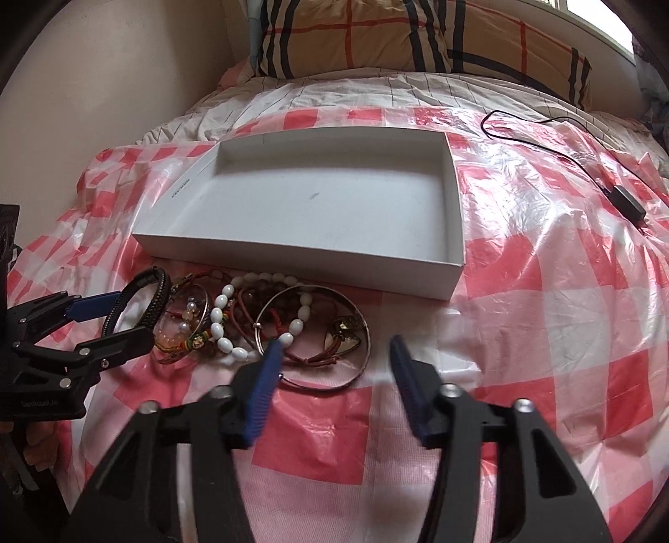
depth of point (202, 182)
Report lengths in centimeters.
roughly 28.5 cm
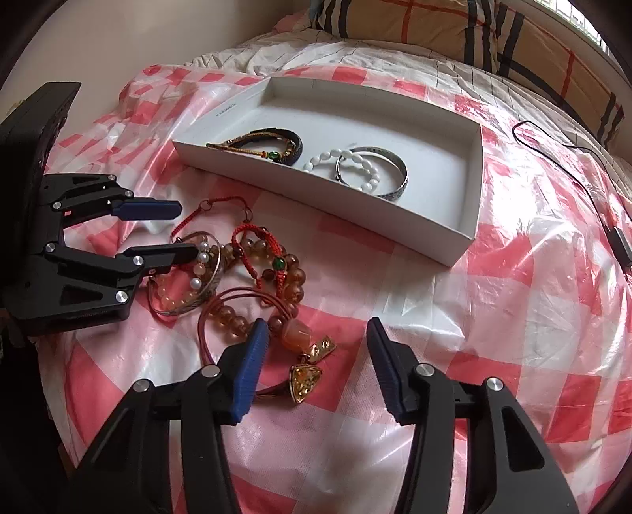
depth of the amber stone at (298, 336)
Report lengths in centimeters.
roughly 12.2 cm
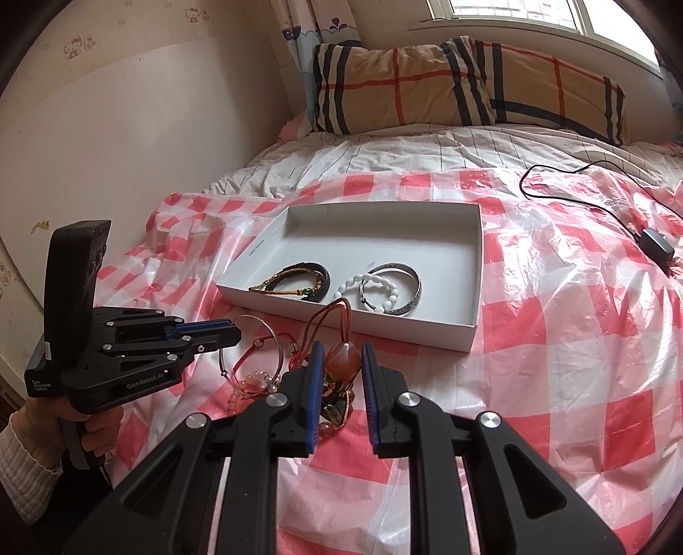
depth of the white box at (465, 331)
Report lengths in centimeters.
roughly 17.8 cm
